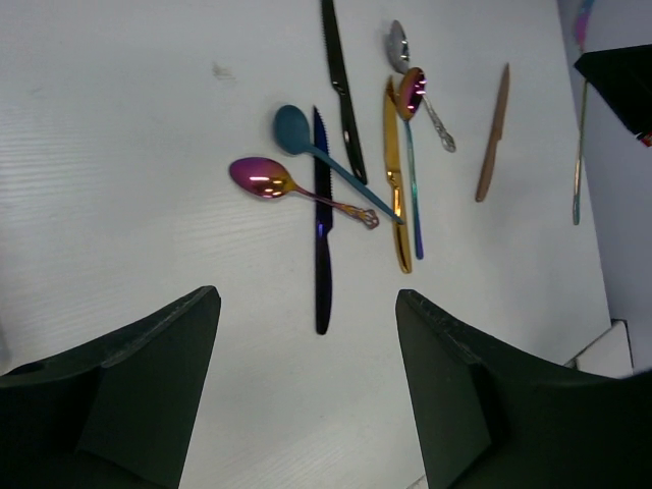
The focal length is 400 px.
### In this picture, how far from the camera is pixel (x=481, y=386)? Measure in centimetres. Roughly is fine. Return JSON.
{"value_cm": 7}

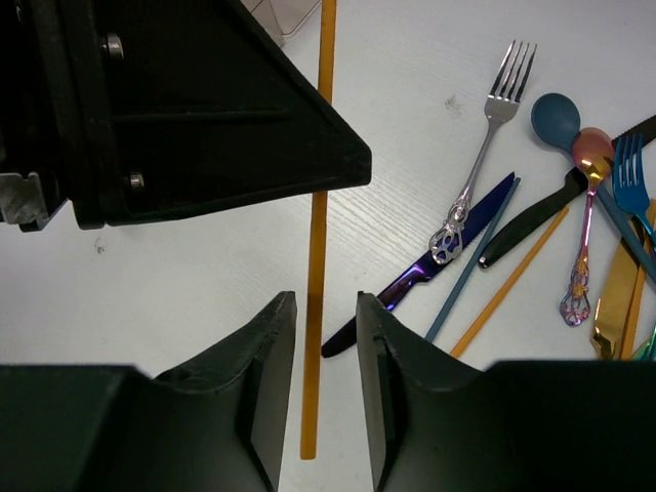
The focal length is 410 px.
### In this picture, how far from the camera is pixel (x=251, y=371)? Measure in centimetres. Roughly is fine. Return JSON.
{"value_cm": 8}

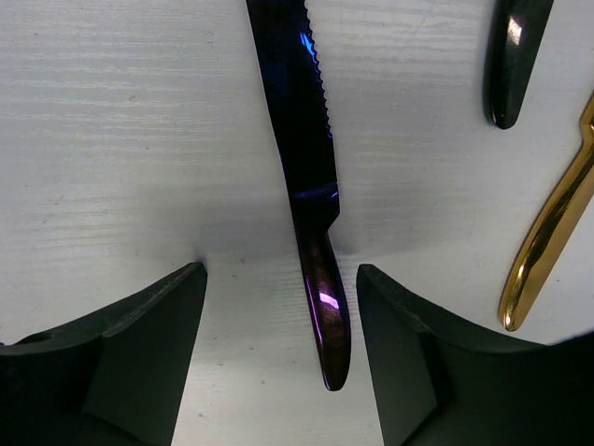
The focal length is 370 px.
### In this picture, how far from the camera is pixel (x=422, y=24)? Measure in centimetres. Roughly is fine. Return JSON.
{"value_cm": 12}

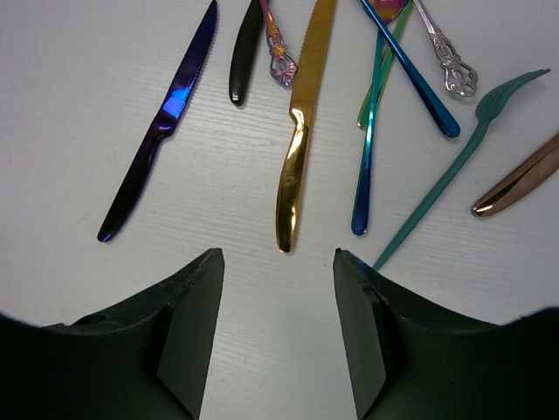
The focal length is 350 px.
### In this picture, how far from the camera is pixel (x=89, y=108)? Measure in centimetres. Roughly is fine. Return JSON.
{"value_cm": 29}

